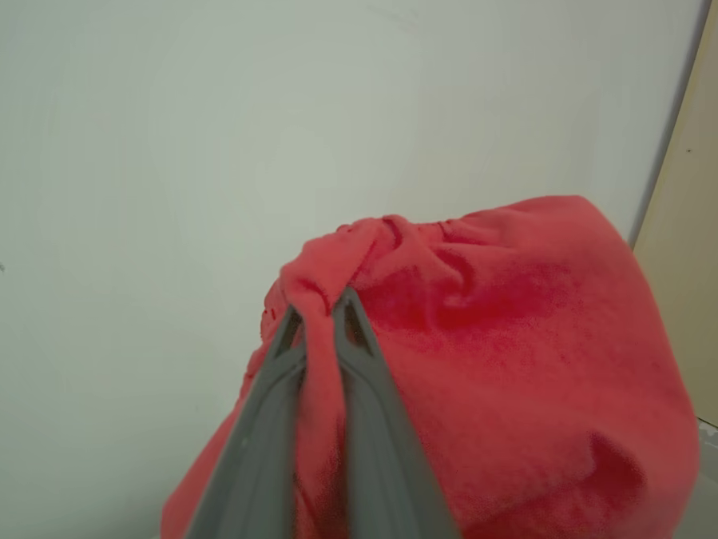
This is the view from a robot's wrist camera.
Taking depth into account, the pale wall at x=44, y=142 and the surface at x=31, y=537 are 41 cm apart.
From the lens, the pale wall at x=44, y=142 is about 30 cm away.
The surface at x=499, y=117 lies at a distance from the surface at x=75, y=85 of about 62 cm.
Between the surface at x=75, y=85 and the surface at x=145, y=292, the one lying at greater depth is the surface at x=145, y=292.
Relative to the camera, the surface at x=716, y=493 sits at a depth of 50 cm.
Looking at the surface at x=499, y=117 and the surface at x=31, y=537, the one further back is the surface at x=499, y=117.
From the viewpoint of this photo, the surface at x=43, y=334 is 32 cm away.
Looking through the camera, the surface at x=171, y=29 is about 35 cm away.
